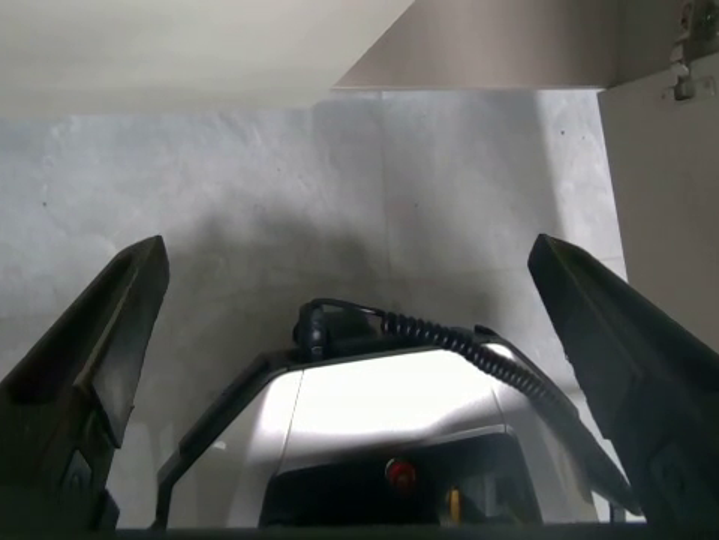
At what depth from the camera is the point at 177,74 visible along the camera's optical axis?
1.077 feet

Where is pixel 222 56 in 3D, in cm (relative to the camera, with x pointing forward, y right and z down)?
(30.1, -8.7, -13.5)

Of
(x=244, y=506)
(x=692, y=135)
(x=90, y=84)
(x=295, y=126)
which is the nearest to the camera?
(x=90, y=84)

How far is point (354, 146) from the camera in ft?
2.183

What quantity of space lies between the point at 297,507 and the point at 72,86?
39.7cm

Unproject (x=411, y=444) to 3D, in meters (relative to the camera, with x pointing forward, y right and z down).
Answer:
(0.473, 0.048, 0.169)

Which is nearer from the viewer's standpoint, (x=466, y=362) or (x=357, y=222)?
(x=466, y=362)

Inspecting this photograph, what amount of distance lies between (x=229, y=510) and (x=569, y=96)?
0.725 m

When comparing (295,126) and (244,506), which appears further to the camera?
(295,126)

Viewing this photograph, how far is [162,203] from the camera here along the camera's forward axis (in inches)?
23.44

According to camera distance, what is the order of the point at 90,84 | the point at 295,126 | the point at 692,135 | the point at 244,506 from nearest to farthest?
the point at 90,84 → the point at 244,506 → the point at 692,135 → the point at 295,126

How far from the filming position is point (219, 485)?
433mm

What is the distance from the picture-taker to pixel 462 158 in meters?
0.718

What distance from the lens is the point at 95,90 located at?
1.131 feet

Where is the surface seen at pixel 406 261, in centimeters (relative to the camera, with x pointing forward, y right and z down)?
(71.1, 6.5, -1.1)

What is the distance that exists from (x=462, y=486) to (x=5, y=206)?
60.0 cm

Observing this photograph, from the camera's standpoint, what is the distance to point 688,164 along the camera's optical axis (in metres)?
0.559

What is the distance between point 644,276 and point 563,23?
1.079 feet

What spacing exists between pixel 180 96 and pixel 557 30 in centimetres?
45.8

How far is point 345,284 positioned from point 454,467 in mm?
289

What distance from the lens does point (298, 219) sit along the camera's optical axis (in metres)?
0.655

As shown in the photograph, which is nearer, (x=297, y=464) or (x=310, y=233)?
(x=297, y=464)

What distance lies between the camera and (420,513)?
0.480 m
